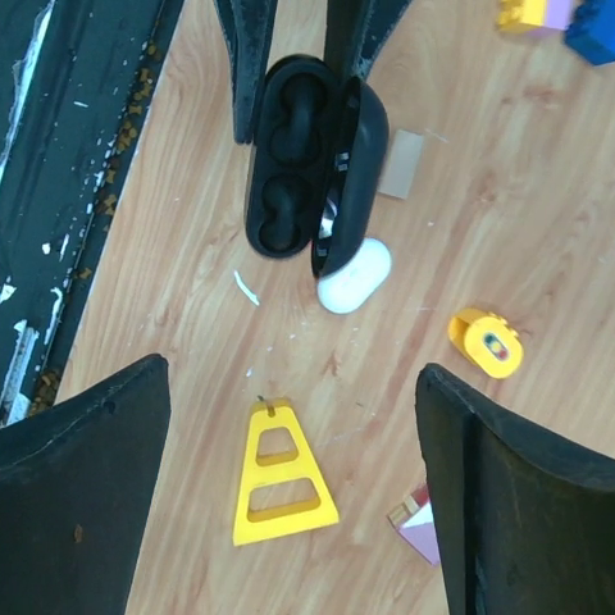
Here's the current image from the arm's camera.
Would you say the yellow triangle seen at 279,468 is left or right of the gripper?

Left.

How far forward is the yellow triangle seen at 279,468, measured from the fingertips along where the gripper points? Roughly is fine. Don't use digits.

One hundred eleven millimetres.

